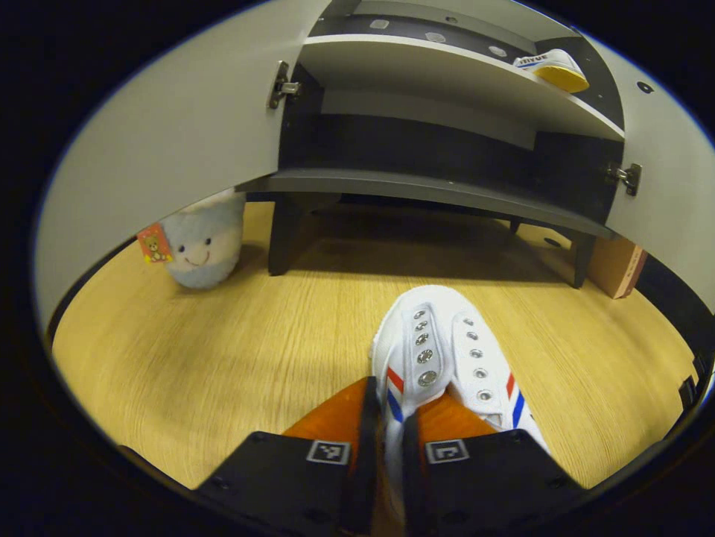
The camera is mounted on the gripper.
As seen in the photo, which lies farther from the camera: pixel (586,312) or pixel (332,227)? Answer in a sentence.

In this photo, of pixel (586,312) and pixel (332,227), the more distant one is pixel (332,227).

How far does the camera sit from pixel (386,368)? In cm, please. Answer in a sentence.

The depth of pixel (386,368) is 13.2 cm.

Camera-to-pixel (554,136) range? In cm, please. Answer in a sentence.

The distance between the camera and pixel (554,136) comes out to 27.6 cm.

